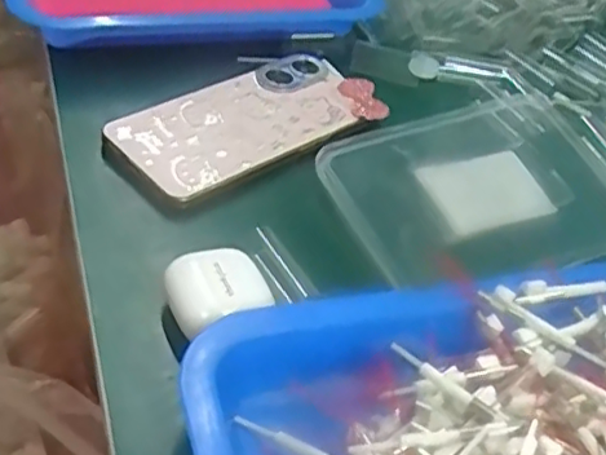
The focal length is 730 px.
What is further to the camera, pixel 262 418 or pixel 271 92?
pixel 271 92

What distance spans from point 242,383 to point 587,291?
16.3cm

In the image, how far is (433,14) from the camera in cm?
56.9

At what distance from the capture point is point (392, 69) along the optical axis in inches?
20.60

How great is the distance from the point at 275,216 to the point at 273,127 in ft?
0.191

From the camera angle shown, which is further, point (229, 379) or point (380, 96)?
point (380, 96)

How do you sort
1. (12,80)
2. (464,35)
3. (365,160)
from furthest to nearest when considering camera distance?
(12,80) → (464,35) → (365,160)

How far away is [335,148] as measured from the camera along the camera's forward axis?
0.428 meters

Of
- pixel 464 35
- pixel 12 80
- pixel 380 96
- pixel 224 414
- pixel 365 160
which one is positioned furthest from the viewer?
pixel 12 80

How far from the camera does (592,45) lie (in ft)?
1.902

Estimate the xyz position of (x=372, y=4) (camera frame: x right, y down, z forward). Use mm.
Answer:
(52, -166, 552)

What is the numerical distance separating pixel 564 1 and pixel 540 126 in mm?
181

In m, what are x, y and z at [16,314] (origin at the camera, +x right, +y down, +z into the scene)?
(-0.306, 0.093, 0.771)

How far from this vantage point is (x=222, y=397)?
0.288 meters

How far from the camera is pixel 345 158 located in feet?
1.398

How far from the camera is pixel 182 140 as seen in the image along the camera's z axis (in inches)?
16.39

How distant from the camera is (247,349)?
293mm

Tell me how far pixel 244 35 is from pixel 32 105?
1.182 ft

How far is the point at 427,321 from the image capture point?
32.3 centimetres

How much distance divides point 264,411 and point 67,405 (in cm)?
34.2

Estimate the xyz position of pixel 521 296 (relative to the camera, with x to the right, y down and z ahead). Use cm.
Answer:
(9.7, 3.1, 33.1)

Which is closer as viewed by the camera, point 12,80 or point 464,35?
point 464,35

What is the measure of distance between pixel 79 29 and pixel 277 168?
6.25 inches
